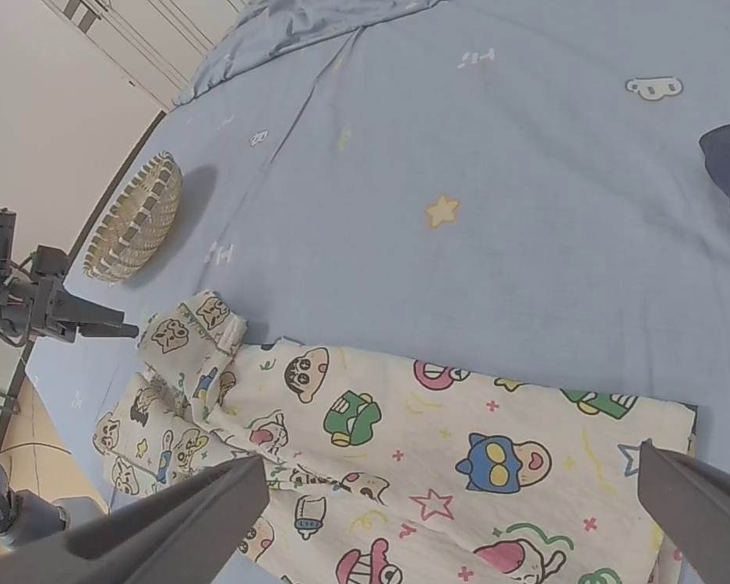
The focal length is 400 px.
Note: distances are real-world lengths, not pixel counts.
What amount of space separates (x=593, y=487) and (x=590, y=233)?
0.576 feet

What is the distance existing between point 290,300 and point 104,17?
2.24 meters

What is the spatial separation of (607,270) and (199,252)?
1.790 ft

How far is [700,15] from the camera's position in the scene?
272mm

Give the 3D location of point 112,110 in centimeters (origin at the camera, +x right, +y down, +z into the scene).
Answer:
(-224.6, -150.4, 308.8)

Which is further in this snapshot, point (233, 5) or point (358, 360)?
point (233, 5)

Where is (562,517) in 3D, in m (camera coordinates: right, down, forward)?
(0.102, 0.126, 0.188)

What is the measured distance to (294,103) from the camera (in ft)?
2.20

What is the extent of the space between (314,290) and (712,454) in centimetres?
35.7

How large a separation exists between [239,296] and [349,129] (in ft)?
0.84

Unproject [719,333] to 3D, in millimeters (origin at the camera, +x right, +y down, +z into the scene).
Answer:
(209, 29, 183)

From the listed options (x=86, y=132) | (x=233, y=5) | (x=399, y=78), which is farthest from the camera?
(x=86, y=132)

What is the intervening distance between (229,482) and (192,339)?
16.36 inches

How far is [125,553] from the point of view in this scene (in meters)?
0.05

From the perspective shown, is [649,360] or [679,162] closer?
[649,360]

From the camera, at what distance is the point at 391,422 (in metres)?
0.29

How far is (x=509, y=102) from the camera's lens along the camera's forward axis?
37.2cm

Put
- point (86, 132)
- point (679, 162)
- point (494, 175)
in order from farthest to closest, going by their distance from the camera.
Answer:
point (86, 132) > point (494, 175) > point (679, 162)

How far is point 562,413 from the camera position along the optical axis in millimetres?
217

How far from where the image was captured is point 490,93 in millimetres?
395

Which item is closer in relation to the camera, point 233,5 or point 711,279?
point 711,279

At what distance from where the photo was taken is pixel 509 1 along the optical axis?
466 mm

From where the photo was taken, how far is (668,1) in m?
0.30
